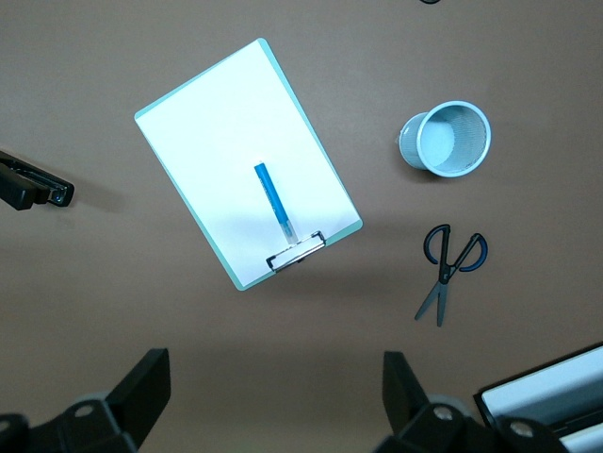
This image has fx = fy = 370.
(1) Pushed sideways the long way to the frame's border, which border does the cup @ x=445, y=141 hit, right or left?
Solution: left
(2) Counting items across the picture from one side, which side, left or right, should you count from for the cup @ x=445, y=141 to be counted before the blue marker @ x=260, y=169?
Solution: right
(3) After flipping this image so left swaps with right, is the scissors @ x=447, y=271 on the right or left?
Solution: left
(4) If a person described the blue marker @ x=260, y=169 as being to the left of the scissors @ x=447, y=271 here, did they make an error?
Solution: no
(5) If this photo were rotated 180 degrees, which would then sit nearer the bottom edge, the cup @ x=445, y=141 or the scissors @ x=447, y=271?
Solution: the cup
